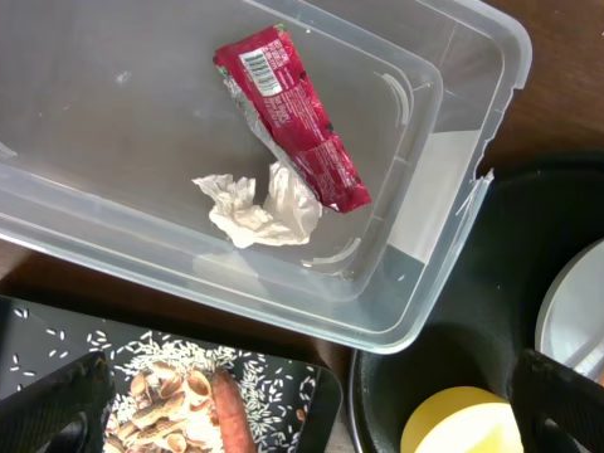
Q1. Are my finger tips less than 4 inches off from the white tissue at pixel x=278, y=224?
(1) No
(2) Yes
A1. (1)

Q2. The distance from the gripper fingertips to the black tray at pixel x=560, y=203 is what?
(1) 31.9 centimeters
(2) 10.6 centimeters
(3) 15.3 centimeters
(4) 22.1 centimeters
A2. (1)

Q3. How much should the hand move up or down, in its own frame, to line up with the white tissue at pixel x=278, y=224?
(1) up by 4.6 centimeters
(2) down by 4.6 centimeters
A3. (2)

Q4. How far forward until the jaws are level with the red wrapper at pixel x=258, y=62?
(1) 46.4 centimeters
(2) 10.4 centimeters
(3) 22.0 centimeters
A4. (3)

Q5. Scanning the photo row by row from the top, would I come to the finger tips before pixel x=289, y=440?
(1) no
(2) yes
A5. (2)

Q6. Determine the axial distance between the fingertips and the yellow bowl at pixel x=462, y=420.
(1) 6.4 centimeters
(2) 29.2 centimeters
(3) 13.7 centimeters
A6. (3)

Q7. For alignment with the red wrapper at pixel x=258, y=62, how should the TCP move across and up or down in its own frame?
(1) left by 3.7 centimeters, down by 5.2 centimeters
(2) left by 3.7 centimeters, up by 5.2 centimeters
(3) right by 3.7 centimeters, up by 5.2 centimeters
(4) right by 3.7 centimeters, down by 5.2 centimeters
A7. (2)

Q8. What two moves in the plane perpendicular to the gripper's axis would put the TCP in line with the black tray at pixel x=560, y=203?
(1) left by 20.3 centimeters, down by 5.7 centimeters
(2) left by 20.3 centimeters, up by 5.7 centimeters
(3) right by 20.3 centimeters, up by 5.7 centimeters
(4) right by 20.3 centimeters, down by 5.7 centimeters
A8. (4)

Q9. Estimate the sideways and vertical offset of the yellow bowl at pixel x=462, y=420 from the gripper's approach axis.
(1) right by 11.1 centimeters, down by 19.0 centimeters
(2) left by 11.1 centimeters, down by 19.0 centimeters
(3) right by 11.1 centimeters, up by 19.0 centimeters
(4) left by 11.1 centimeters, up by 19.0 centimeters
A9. (1)

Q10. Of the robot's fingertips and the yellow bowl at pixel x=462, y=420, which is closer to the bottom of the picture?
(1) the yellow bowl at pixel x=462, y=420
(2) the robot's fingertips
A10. (1)

